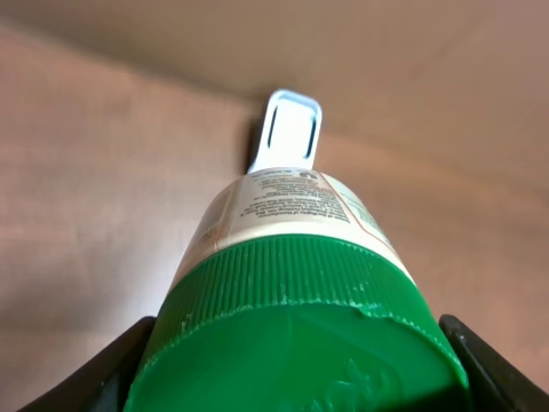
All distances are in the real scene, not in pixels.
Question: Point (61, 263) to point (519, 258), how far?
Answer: 893 mm.

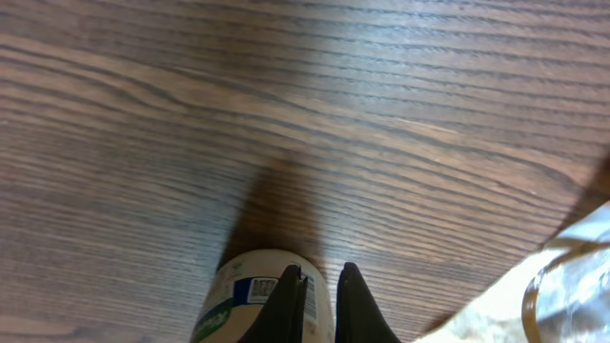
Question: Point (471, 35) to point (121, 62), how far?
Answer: 150 mm.

